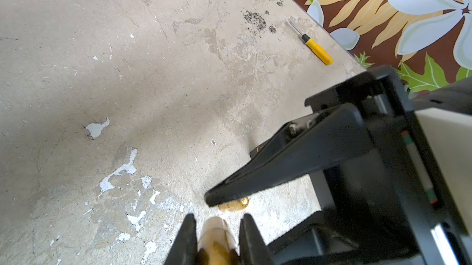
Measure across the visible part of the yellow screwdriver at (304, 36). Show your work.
Physical span ≈ 14.0 cm
Opposite edges: (289, 21), (331, 63)
Span in pixels = √((331 − 289)² + (63 − 21)²) = 59 px
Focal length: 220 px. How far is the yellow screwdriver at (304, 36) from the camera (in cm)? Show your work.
Depth = focal length × physical span / span in pixels = 220 × 14.0 / 59 = 52.2 cm
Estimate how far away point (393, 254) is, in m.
0.094
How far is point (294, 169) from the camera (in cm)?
10.2
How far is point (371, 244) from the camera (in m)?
0.103
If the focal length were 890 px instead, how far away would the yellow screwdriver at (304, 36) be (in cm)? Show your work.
Depth = focal length × physical span / span in pixels = 890 × 14.0 / 59 = 211.2 cm
